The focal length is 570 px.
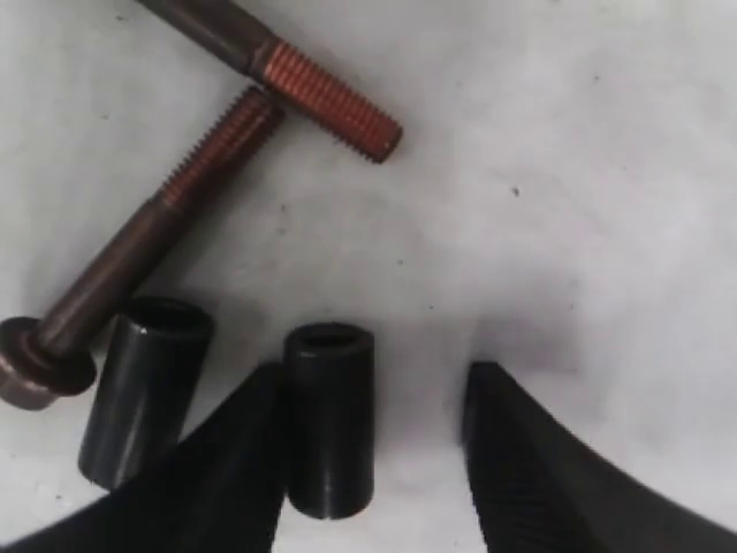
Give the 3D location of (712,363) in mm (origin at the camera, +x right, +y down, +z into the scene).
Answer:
(72, 24, 121)

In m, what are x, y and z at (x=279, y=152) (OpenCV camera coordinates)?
(-0.018, -0.019, 0.111)

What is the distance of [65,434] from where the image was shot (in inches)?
4.90

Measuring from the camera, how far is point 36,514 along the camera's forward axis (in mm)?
129

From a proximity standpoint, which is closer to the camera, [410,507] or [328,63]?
[328,63]

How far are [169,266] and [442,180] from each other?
0.058 m

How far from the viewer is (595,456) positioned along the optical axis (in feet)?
0.267

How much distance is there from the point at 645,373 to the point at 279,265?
81mm

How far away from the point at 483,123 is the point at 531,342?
4.7 centimetres

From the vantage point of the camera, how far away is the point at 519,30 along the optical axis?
0.107 meters

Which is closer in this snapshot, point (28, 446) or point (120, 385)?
point (120, 385)

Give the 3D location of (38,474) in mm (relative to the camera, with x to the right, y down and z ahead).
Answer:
(-73, 49, 127)

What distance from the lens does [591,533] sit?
0.062 metres

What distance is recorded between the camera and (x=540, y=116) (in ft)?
0.361

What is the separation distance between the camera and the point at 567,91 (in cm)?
10.9

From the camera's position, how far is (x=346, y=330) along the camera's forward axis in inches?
4.51

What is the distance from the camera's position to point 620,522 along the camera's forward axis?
64 mm

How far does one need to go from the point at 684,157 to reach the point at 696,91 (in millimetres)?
12

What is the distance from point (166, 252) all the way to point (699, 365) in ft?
0.367

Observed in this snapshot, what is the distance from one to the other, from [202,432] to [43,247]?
0.057 metres

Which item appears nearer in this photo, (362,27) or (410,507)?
(362,27)
